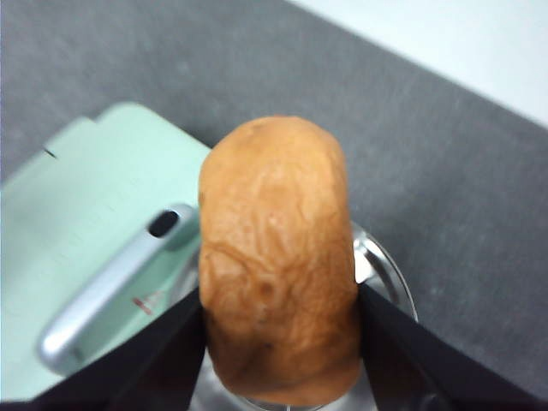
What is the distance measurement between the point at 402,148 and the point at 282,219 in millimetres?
394

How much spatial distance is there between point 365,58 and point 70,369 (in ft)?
1.566

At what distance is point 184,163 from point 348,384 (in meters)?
0.266

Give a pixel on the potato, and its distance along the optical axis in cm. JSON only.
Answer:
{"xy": [279, 256], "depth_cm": 9.9}

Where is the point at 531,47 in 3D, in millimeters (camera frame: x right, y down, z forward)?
(280, -175, 432)

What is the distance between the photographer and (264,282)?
99mm

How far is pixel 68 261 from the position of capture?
0.297 m

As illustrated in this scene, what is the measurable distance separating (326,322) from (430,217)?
14.07 inches

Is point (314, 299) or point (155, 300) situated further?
point (155, 300)

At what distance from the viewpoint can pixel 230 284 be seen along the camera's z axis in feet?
0.333

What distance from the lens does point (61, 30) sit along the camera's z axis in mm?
525

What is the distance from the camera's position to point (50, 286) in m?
0.289

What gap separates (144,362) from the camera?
0.078 metres

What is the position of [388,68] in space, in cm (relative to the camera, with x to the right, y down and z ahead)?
(14.3, -18.1, 51.5)

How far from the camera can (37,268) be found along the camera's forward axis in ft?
0.966

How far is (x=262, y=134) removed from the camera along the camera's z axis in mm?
114

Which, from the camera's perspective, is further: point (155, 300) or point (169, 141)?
point (169, 141)

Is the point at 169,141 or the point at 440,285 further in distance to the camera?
the point at 440,285
